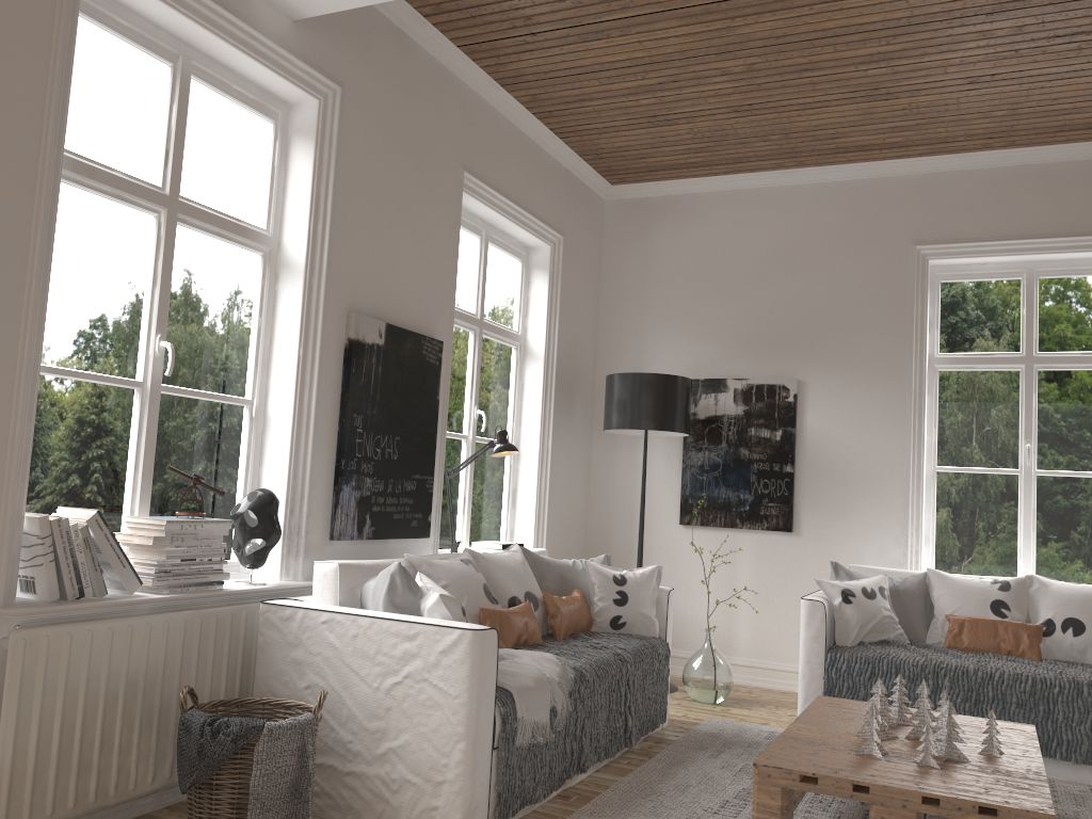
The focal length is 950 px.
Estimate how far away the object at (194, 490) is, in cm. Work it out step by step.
Edge pixels: (168, 466), (224, 495)
Physical size: about 20.8 cm
Size in the image = sqrt((224 - 168)^2 + (495 - 466)^2) = 63 px
Distance from the camera = focal length * physical size / size in the image = 950 * 20.8 / 63 = 313.7 cm
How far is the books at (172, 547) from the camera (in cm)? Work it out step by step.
Edge pixels: (120, 545), (225, 546)
Physical size: about 34.5 cm
Size in the image = sqrt((225 - 120)^2 + (546 - 545)^2) = 105 px
Distance from the camera = focal length * physical size / size in the image = 950 * 34.5 / 105 = 312.1 cm
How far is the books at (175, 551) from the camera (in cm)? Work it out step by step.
Edge pixels: (127, 550), (224, 553)
Physical size: about 32.0 cm
Size in the image = sqrt((224 - 127)^2 + (553 - 550)^2) = 97 px
Distance from the camera = focal length * physical size / size in the image = 950 * 32.0 / 97 = 313.4 cm
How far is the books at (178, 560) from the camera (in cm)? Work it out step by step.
Edge pixels: (129, 558), (223, 557)
Physical size: about 30.4 cm
Size in the image = sqrt((223 - 129)^2 + (558 - 557)^2) = 94 px
Distance from the camera = focal length * physical size / size in the image = 950 * 30.4 / 94 = 307.2 cm
